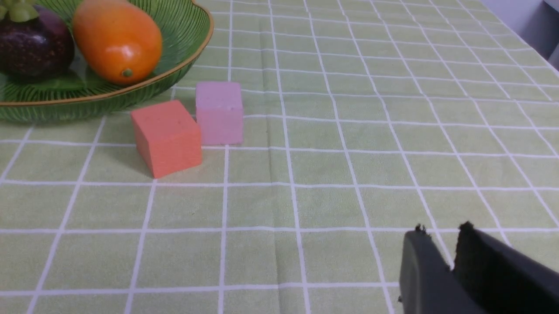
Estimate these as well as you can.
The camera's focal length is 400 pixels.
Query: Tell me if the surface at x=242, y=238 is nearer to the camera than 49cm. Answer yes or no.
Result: yes
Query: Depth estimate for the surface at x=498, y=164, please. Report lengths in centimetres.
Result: 33.4cm
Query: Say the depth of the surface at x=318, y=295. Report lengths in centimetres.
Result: 22.8cm
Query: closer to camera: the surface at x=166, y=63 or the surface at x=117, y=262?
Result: the surface at x=117, y=262
